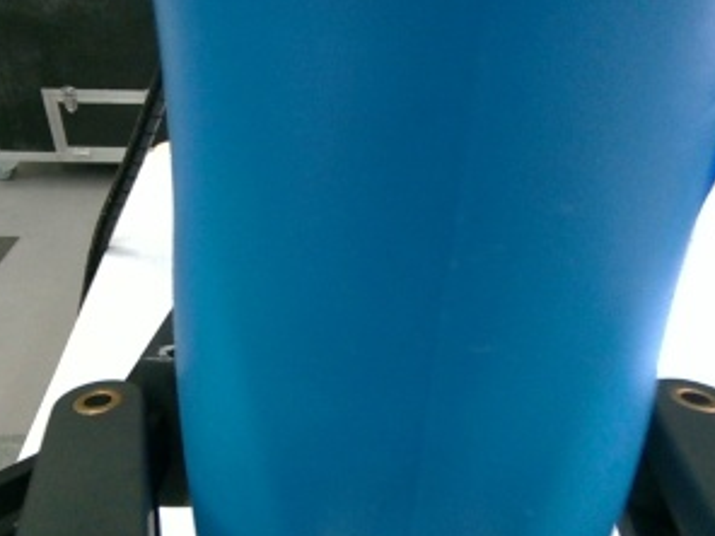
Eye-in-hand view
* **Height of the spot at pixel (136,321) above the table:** 0 centimeters
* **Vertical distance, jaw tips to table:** 12 centimeters
